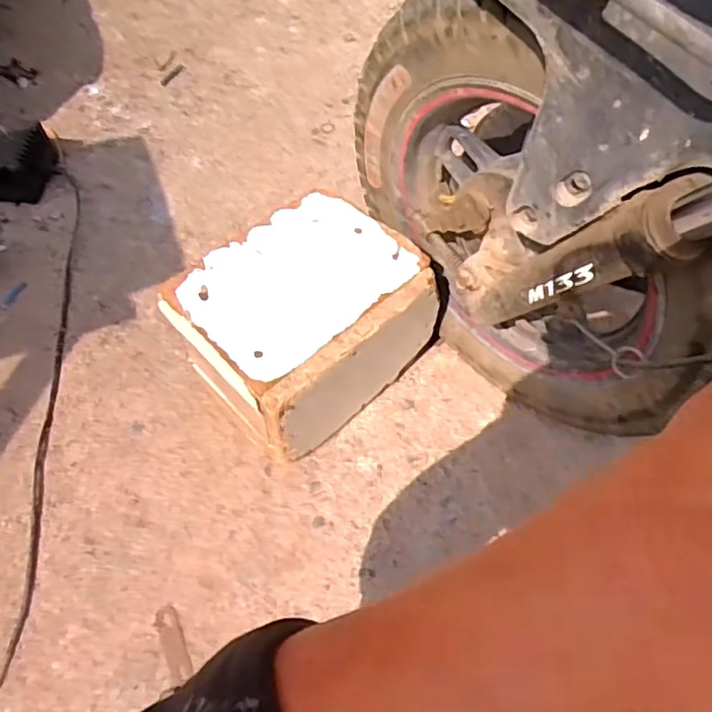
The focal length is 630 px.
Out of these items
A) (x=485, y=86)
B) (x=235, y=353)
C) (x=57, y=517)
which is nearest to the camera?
(x=485, y=86)

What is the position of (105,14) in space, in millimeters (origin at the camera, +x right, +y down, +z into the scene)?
(-400, -546, 1003)

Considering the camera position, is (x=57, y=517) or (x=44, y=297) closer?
(x=57, y=517)

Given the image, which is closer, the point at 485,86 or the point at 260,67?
the point at 485,86

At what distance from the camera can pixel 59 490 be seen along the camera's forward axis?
58.8 cm

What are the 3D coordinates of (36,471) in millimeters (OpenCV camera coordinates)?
(-303, 109, 593)

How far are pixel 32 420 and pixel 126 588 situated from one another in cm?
20.2

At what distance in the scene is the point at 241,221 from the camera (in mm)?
771

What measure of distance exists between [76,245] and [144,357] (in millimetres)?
186

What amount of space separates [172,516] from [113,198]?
0.428 metres

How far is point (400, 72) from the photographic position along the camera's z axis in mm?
473

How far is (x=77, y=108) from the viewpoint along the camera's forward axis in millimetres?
873

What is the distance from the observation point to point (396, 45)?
459 mm

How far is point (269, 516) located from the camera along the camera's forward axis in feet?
1.908

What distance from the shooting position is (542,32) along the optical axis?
337mm

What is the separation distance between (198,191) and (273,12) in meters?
0.394

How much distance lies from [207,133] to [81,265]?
10.45 inches

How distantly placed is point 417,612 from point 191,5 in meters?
1.100

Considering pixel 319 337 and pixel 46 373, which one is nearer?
pixel 319 337

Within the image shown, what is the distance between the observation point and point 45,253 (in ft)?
2.432

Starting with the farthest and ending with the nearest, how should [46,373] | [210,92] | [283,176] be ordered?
[210,92] → [283,176] → [46,373]

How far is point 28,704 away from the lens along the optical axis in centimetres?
49.3

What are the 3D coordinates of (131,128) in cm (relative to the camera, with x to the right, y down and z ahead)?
(-30.7, -31.2, 85.8)
